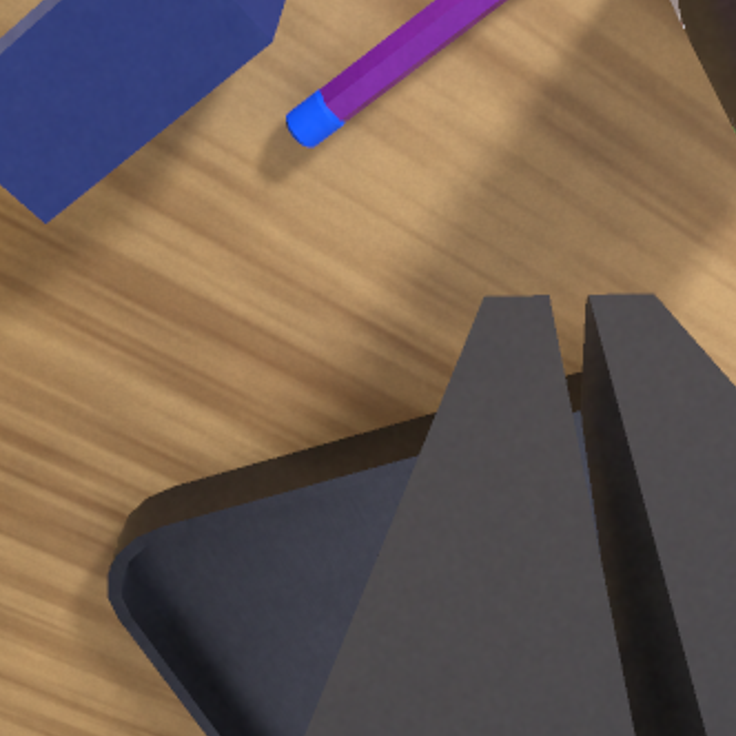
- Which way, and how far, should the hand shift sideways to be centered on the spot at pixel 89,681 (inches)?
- Left by 4.4 inches
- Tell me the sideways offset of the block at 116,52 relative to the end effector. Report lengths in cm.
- Left by 6.5 centimeters
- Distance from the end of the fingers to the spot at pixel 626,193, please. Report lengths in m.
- 0.141 meters
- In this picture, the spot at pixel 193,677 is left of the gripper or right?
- Left
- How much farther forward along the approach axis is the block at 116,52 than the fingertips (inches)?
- 3.9 inches
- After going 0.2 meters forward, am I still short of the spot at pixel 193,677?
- No
